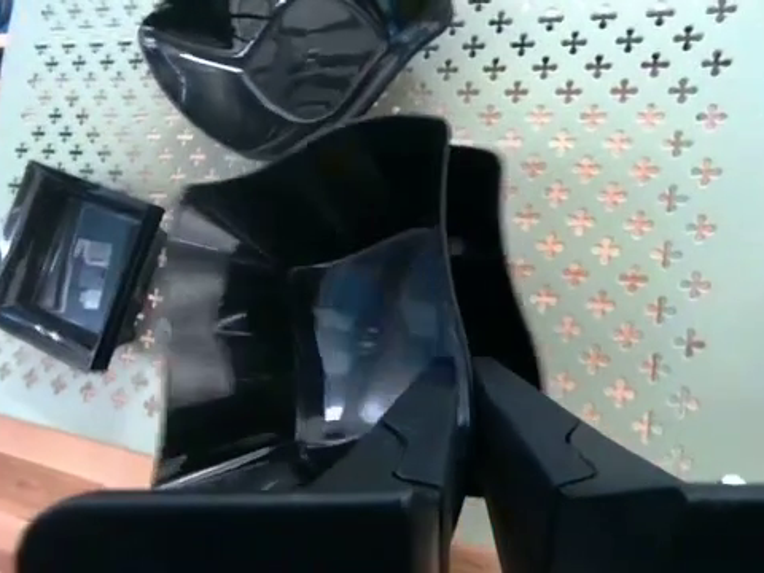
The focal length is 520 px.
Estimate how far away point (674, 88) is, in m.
0.15
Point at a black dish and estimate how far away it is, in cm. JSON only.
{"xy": [272, 69], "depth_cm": 18.1}
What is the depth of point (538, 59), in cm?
16.2
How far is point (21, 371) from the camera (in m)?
0.21
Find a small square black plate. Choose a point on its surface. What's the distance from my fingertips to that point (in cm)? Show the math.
Where the fingertips would meet: at (468, 375), depth ≈ 10.9 cm
Small square black plate: at (70, 268), depth ≈ 19.1 cm
Ahead = object depth − fingertip depth = 19.1 − 10.9 = 8.2 cm
Right of the fingertips ≈ -14.0 cm
Down from the fingertips ≈ -2.6 cm
Straight-line distance = √(ahead² + right² + down²) = √(8.2² + (-14.0)² + (-2.6)²) = 16.4 cm
